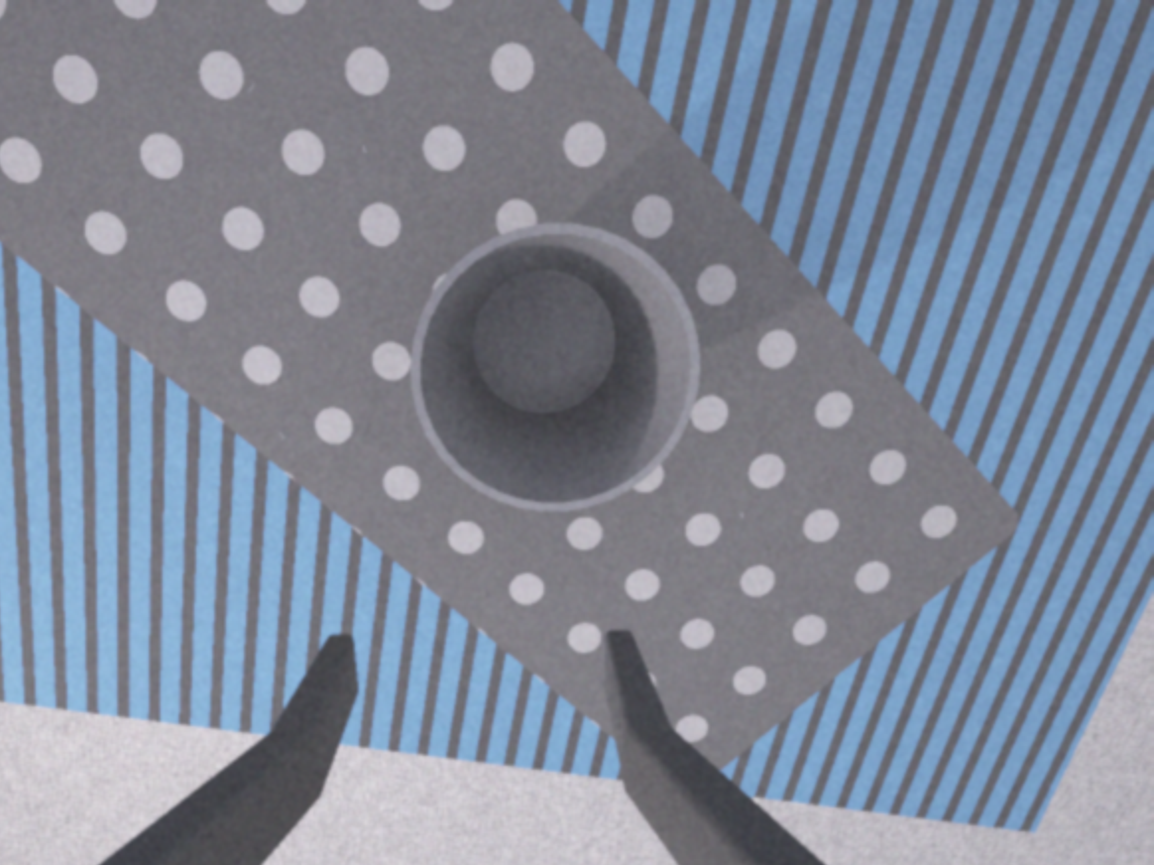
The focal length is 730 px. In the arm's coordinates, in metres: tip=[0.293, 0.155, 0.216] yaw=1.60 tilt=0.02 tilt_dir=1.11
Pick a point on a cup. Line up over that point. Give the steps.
Cup: at (556, 368)
Going straight down, the gripper lands at: (493, 441)
Gap right in the image ≈ 0.026 m
Gap up in the image ≈ 0.019 m
Image right, in the arm's axes = (cos(yaw), sin(yaw)) = (cos(1.60), sin(1.60)) = (-0.029, 1.000)
Image up, in the arm's axes = (-sin(yaw), cos(yaw)) = (-1.000, -0.029)
Move = gap right × image right + gap up × image up = 0.026 × (-0.029, 1.000) + 0.019 × (-1.000, -0.029) = (-0.020, 0.025) m
Target = tip + move = (0.293, 0.155) + (-0.020, 0.025) = (0.273, 0.180) m
Length of the move = √((-0.020)² + 0.025²) = 0.032 m
Lined up already (within 0.02 m)? 0.032 ≥ 0.02, so no
